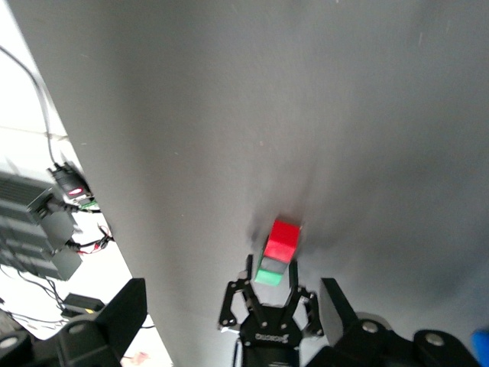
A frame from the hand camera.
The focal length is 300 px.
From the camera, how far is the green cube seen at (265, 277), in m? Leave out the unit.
0.414

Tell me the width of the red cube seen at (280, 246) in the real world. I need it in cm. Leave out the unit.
3.6

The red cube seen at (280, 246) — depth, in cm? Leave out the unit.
37.0

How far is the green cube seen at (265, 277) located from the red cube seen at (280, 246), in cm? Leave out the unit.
7.0

